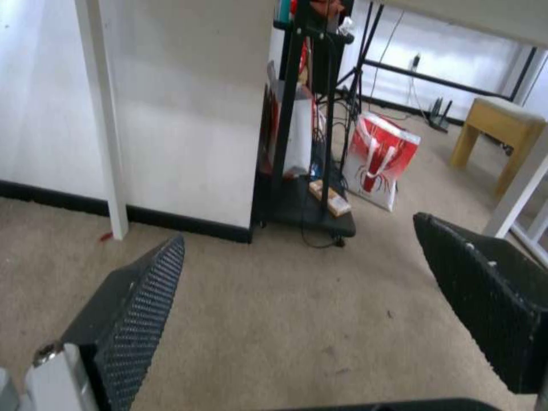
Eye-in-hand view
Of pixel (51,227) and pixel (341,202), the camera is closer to pixel (51,227).
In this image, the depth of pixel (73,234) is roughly 89.6 cm.
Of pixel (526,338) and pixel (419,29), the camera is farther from pixel (419,29).
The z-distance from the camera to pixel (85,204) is 95.9 cm.
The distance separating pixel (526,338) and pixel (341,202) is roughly 112.1 cm.
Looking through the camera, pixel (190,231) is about 100.1 cm away.
